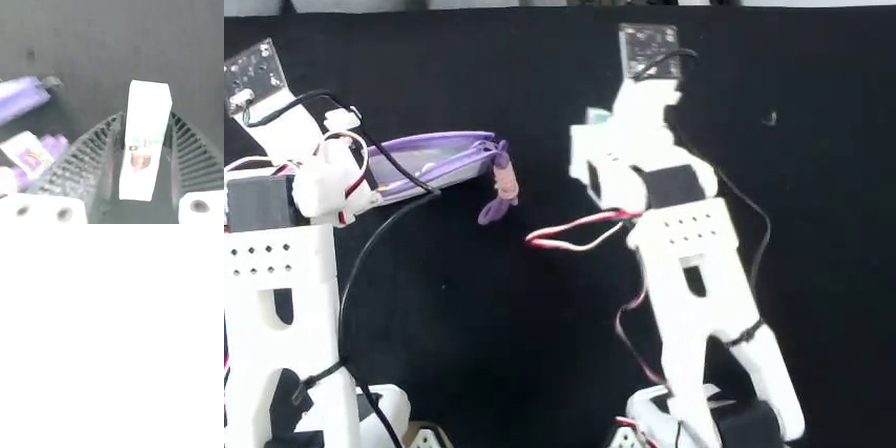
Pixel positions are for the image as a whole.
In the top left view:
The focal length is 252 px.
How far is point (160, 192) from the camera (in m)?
0.232
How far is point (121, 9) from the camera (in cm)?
27.3
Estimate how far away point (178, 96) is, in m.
0.244
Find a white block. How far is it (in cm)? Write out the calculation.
Pixel: (144, 141)
Edges: (124, 139), (163, 143)
Apparent size = sqrt((163 - 124)^2 + (143 - 139)^2) = 39 px
Physical size: about 1.8 cm
Depth = focal length * physical size / apparent size = 252 * 1.8 / 39 = 11.6 cm
